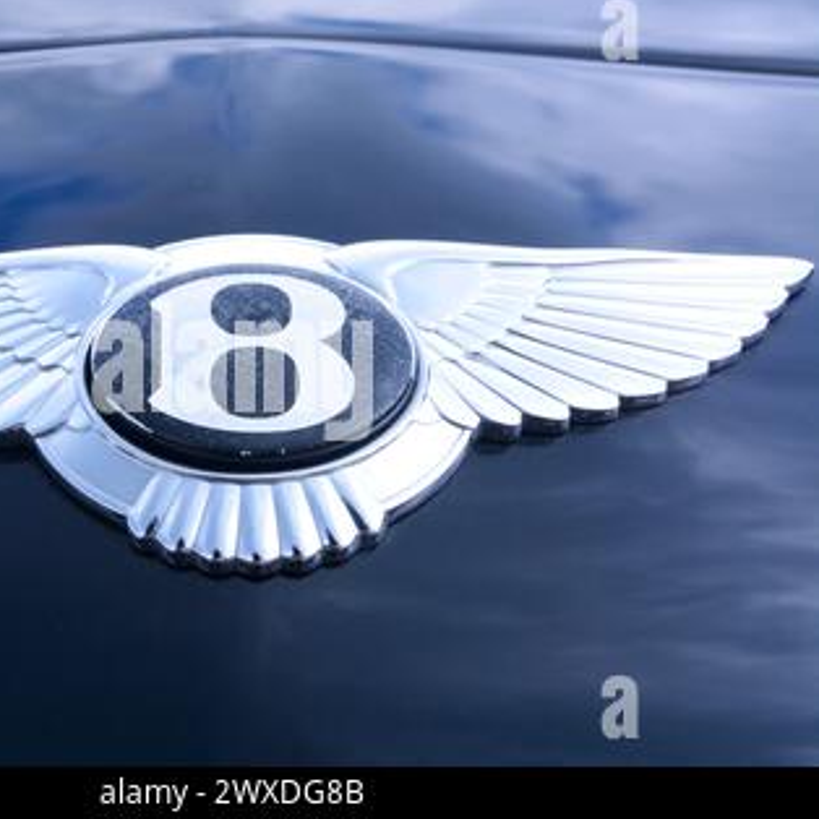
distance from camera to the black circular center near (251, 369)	70 centimeters
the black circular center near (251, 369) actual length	6 centimeters
